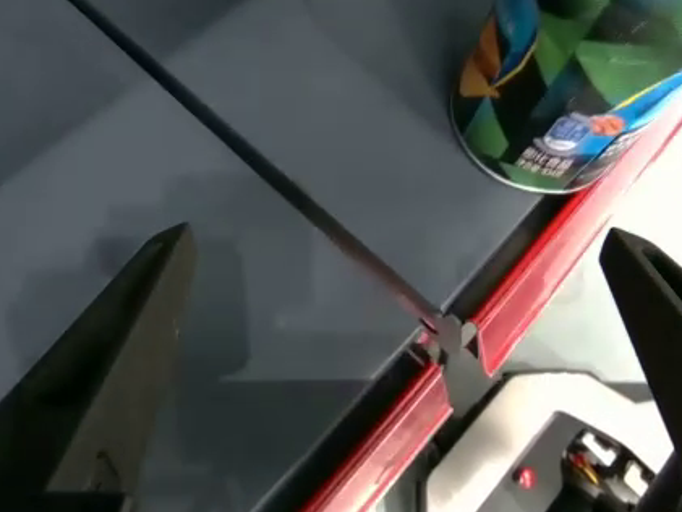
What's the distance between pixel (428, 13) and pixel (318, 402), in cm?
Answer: around 15.9 cm
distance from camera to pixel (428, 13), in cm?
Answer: around 21.8 cm
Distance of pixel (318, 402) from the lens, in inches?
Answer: around 6.4 in
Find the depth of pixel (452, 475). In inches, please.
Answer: around 32.6 in
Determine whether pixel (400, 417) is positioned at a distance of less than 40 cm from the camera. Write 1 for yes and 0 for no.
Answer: 1
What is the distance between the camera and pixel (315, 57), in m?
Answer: around 0.207 m
